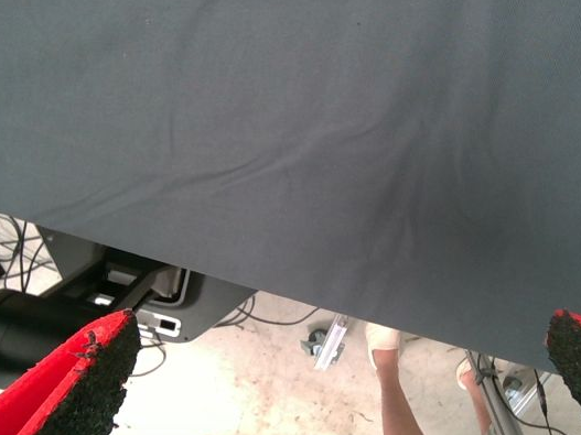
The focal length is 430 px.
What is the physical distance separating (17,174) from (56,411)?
0.266 m

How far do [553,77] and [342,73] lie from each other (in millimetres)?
120

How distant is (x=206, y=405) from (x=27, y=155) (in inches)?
64.03

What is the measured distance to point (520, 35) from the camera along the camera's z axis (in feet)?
0.741

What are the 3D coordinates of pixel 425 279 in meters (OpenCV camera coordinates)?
(0.096, 0.044, 0.298)

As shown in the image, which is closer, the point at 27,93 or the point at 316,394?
the point at 27,93

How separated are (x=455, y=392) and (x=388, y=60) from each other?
1.590m

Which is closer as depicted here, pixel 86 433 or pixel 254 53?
pixel 86 433

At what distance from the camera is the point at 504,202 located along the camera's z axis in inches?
10.56

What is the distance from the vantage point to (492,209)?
271 mm

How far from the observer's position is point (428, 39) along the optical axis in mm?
230

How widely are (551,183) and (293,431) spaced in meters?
1.732

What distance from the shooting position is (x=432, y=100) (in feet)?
0.802

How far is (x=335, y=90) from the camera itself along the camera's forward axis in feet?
0.808

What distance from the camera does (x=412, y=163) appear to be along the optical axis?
26.2 centimetres

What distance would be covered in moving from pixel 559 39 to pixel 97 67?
25.9cm

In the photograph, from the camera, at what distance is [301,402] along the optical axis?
1.657m

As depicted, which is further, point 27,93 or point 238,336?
point 238,336

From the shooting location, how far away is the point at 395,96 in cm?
24.5

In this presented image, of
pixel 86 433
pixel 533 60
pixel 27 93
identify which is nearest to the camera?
pixel 86 433

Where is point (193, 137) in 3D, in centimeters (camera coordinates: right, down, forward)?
(-5.9, -4.9, 26.5)

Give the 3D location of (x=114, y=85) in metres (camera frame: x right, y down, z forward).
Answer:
(-0.104, -0.078, 0.254)

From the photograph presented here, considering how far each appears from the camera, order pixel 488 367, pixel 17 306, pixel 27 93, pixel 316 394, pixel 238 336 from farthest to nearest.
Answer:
pixel 316 394
pixel 238 336
pixel 488 367
pixel 17 306
pixel 27 93
